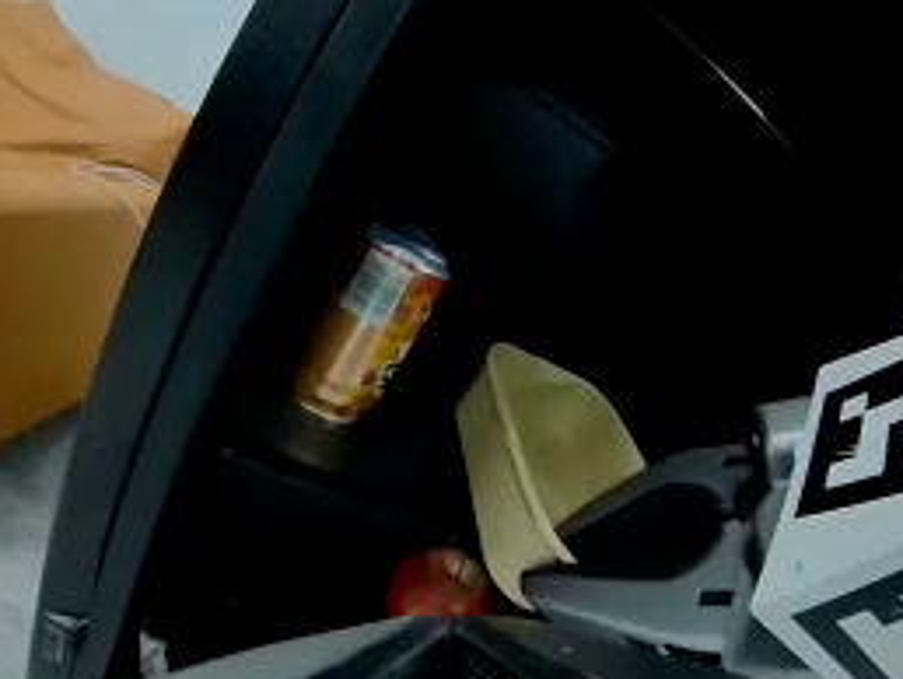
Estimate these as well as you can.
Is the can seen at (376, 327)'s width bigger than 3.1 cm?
yes

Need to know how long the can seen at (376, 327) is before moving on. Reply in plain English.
11.8 cm, roughly.

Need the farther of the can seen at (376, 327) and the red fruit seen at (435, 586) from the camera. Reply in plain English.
The red fruit sits farther back.

